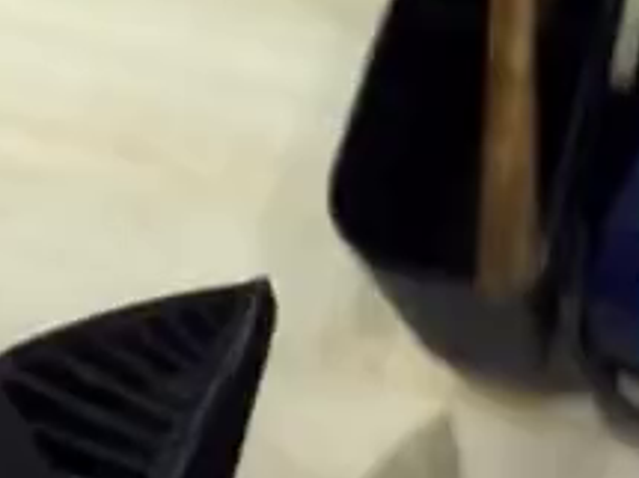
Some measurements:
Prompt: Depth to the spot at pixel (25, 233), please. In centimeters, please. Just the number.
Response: 41.2

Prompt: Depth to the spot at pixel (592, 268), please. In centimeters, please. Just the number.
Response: 28.5

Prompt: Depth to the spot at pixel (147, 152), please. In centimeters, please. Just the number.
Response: 41.7

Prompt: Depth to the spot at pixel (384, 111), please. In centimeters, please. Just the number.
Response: 27.4

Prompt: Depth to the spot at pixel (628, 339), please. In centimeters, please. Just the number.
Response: 28.9

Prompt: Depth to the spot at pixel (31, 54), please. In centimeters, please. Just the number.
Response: 44.2

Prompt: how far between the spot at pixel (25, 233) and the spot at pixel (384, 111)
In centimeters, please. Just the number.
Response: 18.5

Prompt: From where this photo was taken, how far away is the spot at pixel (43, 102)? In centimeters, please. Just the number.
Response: 43.3

